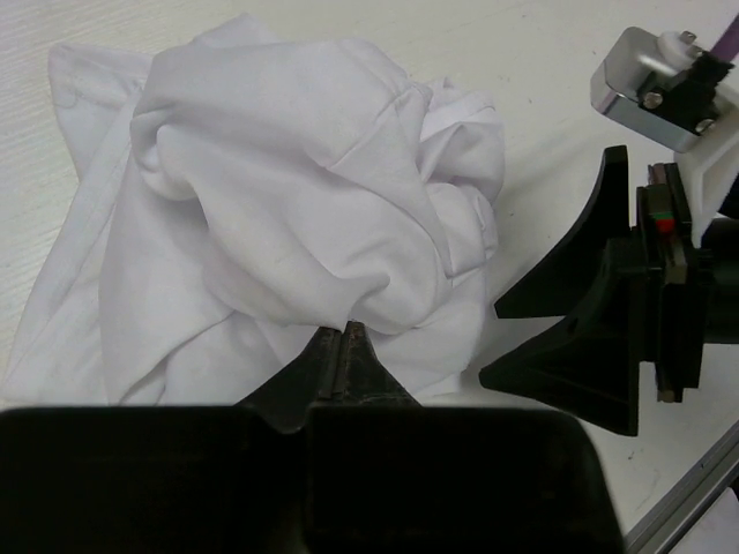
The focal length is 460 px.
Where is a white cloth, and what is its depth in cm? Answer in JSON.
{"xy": [301, 187], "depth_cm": 18.5}
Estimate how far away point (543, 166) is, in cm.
33.8
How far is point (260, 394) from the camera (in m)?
0.088
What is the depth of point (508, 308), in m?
0.292
